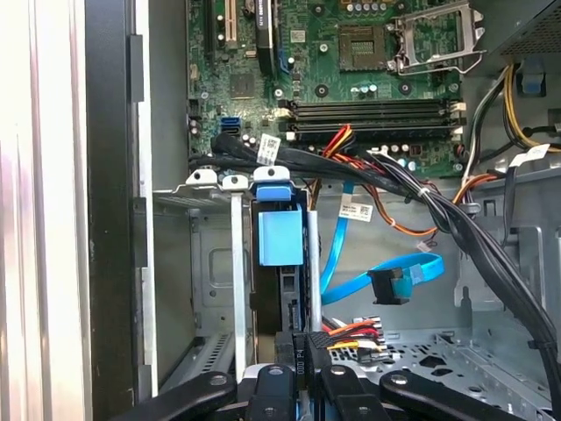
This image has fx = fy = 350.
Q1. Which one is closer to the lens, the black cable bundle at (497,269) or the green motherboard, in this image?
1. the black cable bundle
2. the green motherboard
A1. 1

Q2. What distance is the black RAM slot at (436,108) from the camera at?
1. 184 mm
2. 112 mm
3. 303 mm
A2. 3

